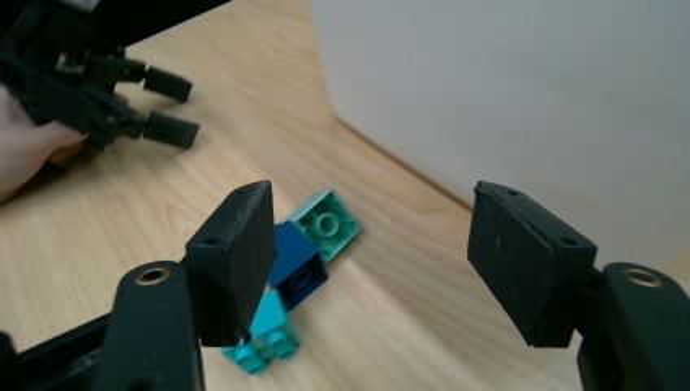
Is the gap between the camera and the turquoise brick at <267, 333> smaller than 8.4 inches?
Yes.

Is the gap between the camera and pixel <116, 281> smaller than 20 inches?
Yes.

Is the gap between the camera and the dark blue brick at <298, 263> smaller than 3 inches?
No.

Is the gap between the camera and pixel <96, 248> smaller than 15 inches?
Yes.

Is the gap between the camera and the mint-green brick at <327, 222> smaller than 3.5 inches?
No.

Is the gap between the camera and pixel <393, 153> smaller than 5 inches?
No.

